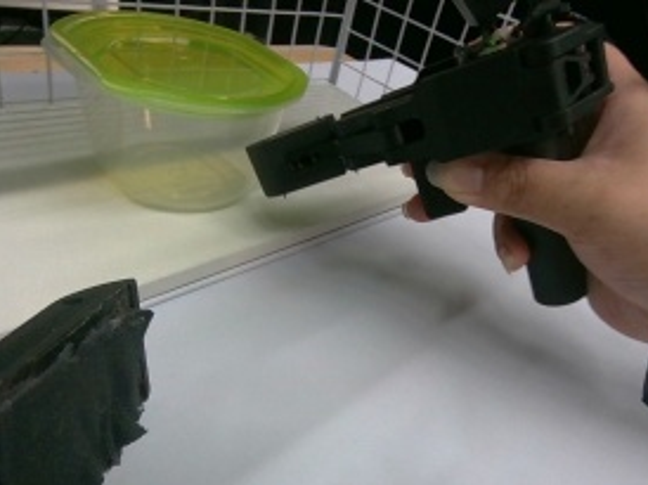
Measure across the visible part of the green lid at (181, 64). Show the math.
True size ≈ 10.7 cm
Edges: (46, 38), (303, 89)
Apparent size = √((303 − 46)² + (89 − 38)²) = 262 px
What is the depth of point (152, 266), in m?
0.213
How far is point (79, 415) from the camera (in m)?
0.068
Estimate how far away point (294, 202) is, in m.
0.281
